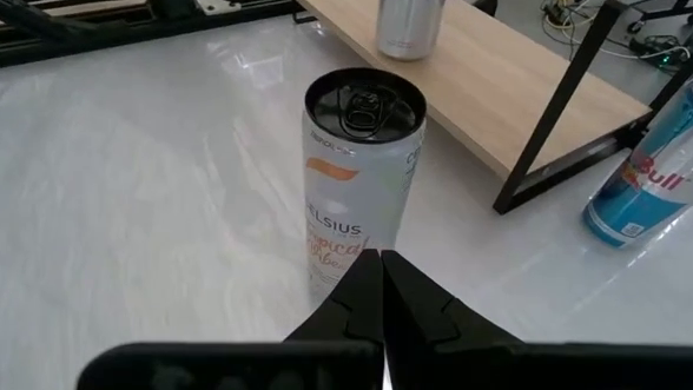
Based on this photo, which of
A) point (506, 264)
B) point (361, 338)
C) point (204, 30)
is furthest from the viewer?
point (204, 30)

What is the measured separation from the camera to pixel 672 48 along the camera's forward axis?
250.1 centimetres

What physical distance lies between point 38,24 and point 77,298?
0.359 metres

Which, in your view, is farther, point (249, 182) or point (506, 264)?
point (249, 182)

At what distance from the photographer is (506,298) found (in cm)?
28.8

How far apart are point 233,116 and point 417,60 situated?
20.7 cm

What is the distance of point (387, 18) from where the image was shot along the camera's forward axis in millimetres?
389

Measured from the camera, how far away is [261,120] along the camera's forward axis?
1.342 feet

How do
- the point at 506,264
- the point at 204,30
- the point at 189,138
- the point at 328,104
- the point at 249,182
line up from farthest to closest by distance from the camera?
the point at 204,30
the point at 189,138
the point at 249,182
the point at 506,264
the point at 328,104

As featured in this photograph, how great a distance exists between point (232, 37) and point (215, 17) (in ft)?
0.128

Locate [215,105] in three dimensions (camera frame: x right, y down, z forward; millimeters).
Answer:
(-143, -98, 422)

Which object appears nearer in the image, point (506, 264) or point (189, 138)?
point (506, 264)

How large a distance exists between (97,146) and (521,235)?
40.1cm

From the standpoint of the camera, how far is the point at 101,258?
289 mm

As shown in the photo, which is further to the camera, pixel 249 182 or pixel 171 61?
pixel 171 61

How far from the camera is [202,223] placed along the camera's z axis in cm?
31.6

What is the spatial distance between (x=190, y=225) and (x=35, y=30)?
0.341 m

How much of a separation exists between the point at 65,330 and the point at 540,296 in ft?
1.107

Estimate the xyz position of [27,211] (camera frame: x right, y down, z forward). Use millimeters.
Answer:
(-262, 14, 314)

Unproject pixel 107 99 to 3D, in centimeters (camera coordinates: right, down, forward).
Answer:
(-26.0, -10.4, 41.8)

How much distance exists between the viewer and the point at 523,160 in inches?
11.65

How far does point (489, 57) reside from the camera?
0.432 m

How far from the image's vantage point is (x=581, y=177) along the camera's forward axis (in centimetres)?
38.1
